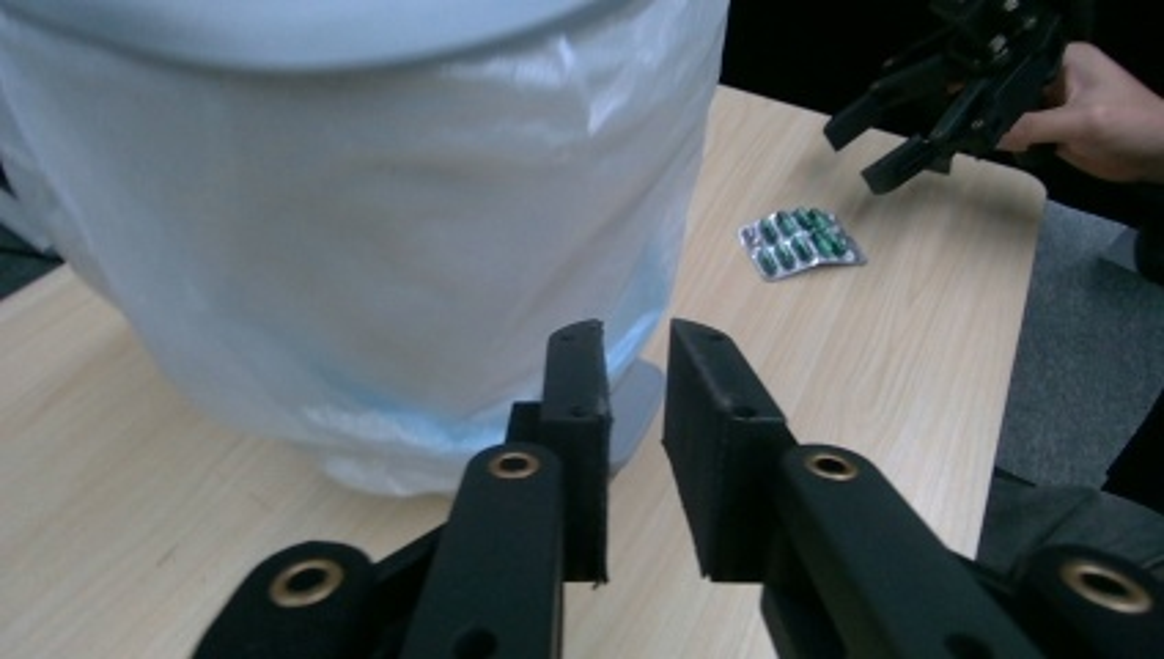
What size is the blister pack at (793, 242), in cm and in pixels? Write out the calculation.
Physical size ≈ 7.3 cm
Edges: (747, 251), (844, 233)
Size in the image = sqrt((844 - 747)^2 + (251 - 233)^2) = 99 px
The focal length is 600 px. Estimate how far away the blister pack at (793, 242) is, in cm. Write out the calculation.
Distance from the camera = focal length * physical size / size in the image = 600 * 7.3 / 99 = 44.2 cm
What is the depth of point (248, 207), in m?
0.148
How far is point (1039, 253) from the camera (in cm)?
136.0
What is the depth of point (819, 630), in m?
0.067
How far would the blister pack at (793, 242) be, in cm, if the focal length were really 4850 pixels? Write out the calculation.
Distance from the camera = focal length * physical size / size in the image = 4850 * 7.3 / 99 = 357.6 cm
